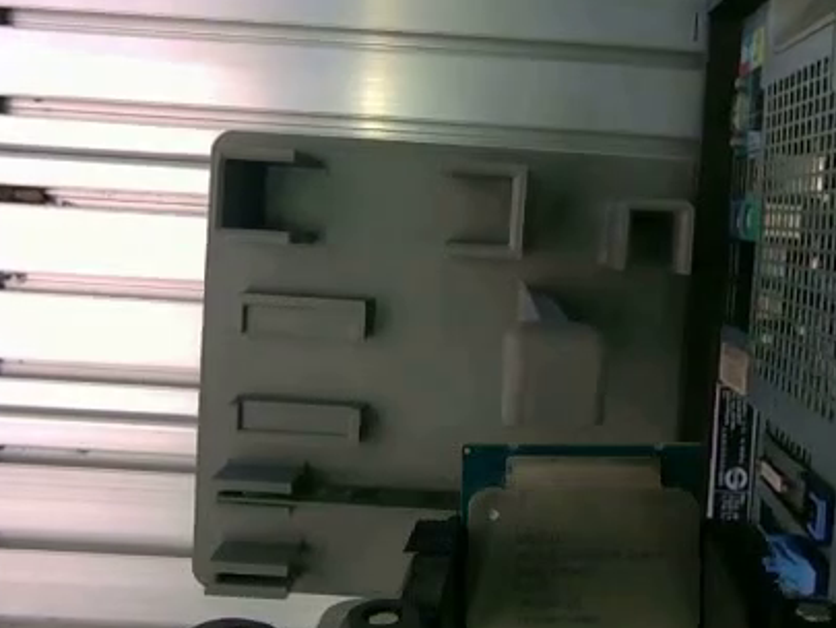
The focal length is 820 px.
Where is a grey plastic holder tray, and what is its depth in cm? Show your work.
Location: (418, 300)
Endpoints: (203, 361), (678, 385)
Size in the image = √((678 - 203)² + (385 - 361)²) = 476 px
Real size ≈ 21.3 cm
Distance from the camera = focal length · real size / size in the image = 820 · 21.3 / 476 = 36.7 cm
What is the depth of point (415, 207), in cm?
36.4
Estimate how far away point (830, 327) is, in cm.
24.1
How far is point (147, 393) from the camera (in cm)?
37.2
